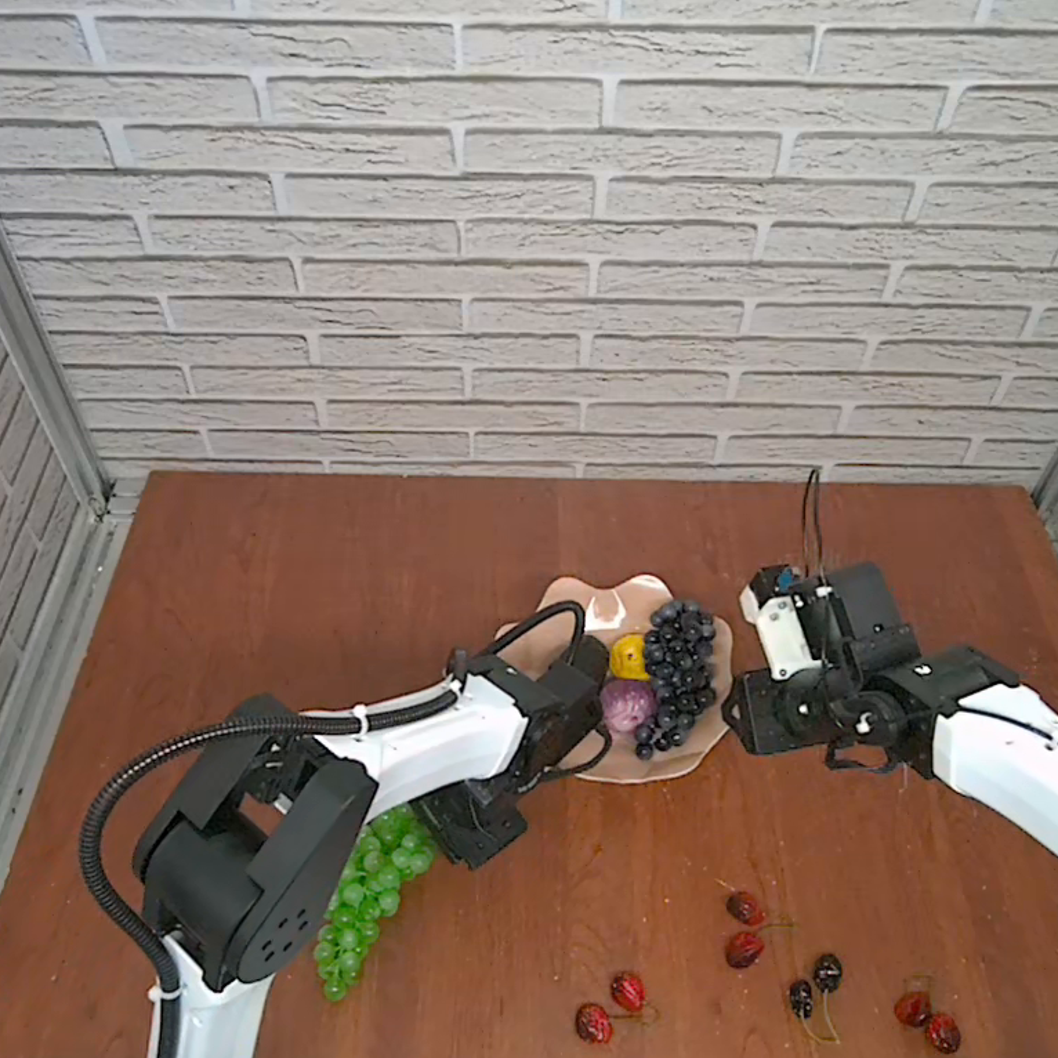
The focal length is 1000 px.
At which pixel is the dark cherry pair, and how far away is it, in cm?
(828, 970), 84.9 cm
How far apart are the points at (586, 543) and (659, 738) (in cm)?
30.3
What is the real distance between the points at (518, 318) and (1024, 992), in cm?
81.9
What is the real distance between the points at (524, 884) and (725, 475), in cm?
59.6
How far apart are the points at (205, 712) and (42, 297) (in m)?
0.480
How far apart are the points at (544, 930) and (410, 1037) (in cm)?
14.5
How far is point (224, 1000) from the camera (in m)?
0.548
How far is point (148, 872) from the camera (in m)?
0.544
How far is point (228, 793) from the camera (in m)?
0.533
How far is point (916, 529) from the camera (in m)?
1.244
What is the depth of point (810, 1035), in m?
0.840
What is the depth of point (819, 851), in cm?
94.5
